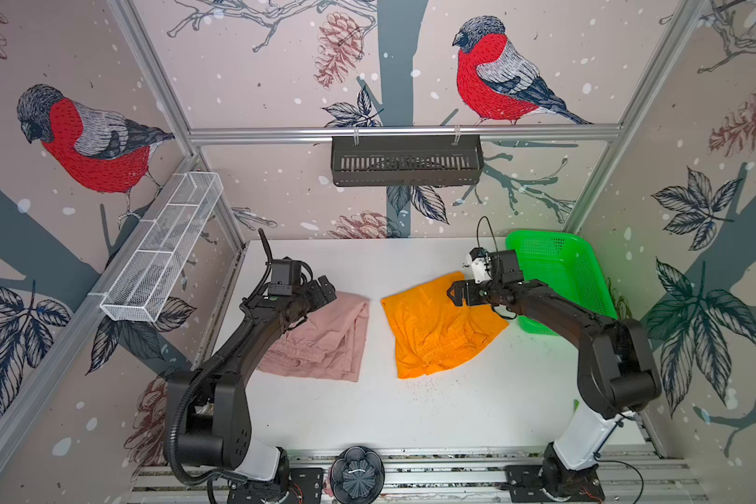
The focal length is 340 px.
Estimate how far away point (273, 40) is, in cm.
79.8
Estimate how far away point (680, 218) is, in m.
0.76
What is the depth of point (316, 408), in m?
0.88
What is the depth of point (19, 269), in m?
0.54
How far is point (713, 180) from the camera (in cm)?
67.8
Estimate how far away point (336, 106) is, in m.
0.91
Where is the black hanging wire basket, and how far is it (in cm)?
(368, 163), 107.6 cm
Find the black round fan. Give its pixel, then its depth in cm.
(357, 473), 75.2 cm
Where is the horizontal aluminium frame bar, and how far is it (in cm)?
(199, 134), 92.9 cm
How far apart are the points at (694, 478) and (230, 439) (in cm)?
97.5
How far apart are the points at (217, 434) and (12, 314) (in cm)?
39.1
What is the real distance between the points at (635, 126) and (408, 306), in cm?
78.1
